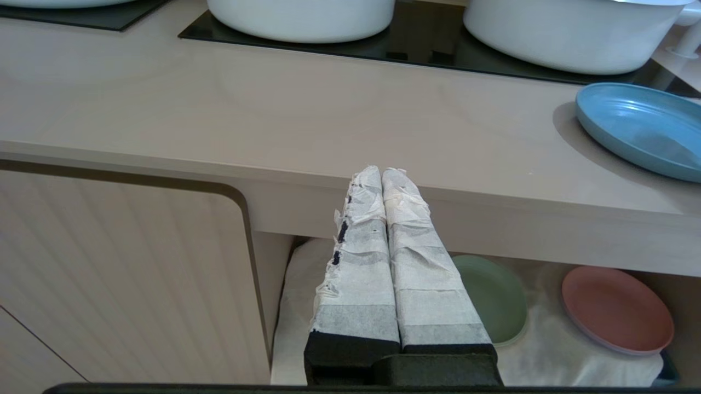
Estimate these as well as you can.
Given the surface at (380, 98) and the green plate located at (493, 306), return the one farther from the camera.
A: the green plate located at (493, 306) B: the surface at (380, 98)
A
